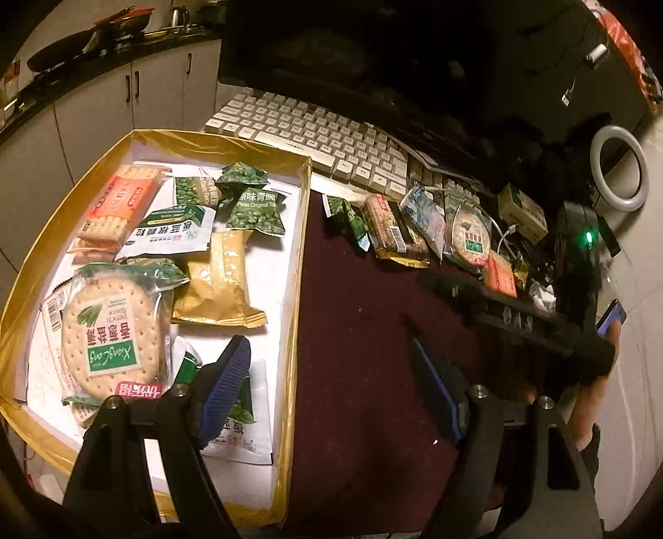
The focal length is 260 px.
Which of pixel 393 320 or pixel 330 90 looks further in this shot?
pixel 330 90

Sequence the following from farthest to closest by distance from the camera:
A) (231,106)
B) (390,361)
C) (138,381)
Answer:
(231,106) > (390,361) > (138,381)

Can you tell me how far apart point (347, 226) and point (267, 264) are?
86 mm

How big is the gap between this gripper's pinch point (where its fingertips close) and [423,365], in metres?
0.054

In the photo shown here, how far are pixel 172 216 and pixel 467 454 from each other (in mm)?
211

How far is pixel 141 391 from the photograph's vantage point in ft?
0.308

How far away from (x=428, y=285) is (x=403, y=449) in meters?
0.128

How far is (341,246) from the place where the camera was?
9.63 inches

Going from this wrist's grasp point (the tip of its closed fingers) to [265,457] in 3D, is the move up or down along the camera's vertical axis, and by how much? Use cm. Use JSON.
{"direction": "down", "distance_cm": 7.3}

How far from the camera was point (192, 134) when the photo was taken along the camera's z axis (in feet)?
0.706

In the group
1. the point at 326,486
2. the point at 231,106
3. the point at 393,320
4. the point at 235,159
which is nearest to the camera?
the point at 326,486

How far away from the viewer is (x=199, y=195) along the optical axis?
0.622 ft

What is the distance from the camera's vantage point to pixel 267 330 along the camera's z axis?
174 millimetres

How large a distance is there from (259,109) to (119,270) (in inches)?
11.06

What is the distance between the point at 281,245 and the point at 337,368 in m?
0.113

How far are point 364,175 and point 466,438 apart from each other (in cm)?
28.5

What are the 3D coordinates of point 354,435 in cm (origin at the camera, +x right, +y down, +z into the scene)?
(1.8, 11.2, 15.2)

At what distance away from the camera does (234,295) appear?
6.11 inches

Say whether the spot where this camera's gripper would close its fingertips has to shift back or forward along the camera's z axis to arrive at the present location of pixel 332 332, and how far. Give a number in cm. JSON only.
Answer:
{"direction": "forward", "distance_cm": 6.3}

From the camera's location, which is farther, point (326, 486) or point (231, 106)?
point (231, 106)

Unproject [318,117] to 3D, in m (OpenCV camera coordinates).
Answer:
(-0.015, -0.216, 0.306)

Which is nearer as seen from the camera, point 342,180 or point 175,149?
point 175,149

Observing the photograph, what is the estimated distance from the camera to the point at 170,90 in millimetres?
787

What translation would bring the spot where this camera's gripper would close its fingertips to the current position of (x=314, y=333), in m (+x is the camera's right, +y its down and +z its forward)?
(-0.011, 0.010, 0.057)

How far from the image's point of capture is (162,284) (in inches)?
4.98

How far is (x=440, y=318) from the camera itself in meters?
0.234

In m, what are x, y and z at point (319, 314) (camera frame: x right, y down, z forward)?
(-0.008, 0.032, 0.198)
